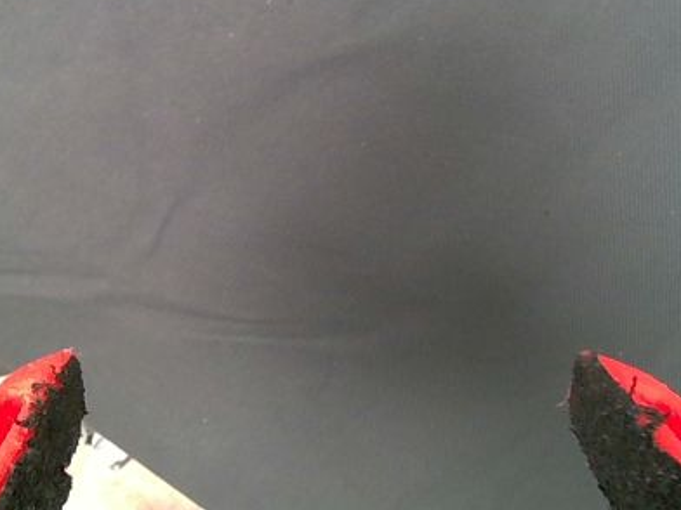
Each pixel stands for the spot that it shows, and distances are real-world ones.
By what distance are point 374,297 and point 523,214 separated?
54mm

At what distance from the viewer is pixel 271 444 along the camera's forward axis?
9.98 inches

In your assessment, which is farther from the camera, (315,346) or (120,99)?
(315,346)

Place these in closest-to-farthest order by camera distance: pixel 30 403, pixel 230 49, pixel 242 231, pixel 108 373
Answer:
pixel 30 403, pixel 230 49, pixel 242 231, pixel 108 373

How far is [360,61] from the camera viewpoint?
0.192 metres

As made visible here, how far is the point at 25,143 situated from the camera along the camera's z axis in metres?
0.204

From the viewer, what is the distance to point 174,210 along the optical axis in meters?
0.214

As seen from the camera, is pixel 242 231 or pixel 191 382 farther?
pixel 191 382

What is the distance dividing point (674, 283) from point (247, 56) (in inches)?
5.92

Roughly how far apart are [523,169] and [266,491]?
155mm

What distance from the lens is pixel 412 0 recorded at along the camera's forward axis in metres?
0.185

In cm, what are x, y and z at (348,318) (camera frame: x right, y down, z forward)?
(0.2, 2.1, 22.9)

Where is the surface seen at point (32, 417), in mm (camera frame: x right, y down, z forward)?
(-37, 20, 78)

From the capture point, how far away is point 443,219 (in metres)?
0.213

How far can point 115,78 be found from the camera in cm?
19.5

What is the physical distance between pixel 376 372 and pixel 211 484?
0.274 ft

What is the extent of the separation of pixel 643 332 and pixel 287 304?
11.6 centimetres

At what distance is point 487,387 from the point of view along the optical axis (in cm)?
23.9

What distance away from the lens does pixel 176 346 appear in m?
0.236

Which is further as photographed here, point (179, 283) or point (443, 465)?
point (443, 465)

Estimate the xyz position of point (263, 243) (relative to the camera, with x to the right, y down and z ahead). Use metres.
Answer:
(-0.026, -0.004, 0.219)

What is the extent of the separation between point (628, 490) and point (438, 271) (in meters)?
0.134

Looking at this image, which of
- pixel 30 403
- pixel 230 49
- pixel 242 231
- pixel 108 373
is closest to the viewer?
pixel 30 403
